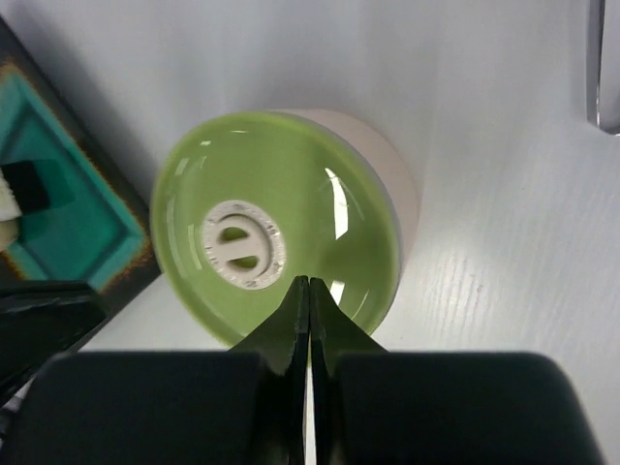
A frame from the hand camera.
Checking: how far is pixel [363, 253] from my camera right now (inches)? The depth is 5.6 in.
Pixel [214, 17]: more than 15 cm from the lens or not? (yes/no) Yes.
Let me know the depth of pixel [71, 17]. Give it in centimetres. Approximately 24.5 cm.
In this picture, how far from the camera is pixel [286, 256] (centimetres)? 15.9 cm from the camera.
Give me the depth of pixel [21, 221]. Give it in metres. Approximately 0.322 m.
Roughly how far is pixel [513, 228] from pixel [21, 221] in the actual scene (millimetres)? approx 375 mm
